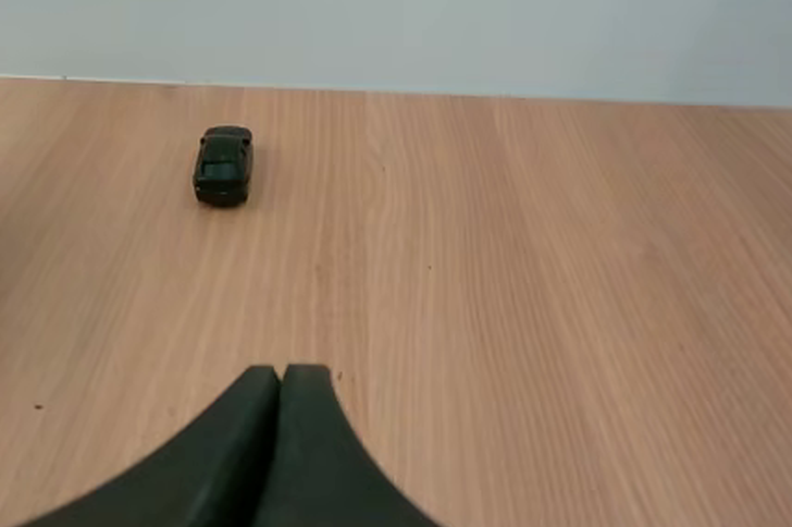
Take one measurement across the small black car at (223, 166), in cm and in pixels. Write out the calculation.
True size ≈ 2.7 cm
Opposite edges: (197, 166), (250, 166)
Size in pixels = 250 - 197 = 53 px
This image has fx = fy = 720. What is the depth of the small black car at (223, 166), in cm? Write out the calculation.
Distance = focal length × true size / size in pixels = 720 × 2.7 / 53 = 36.7 cm
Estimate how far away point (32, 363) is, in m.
0.28
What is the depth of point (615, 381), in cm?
28.8
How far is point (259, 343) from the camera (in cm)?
29.6
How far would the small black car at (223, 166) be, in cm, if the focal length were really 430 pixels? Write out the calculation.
Distance = focal length × true size / size in pixels = 430 × 2.7 / 53 = 21.9 cm
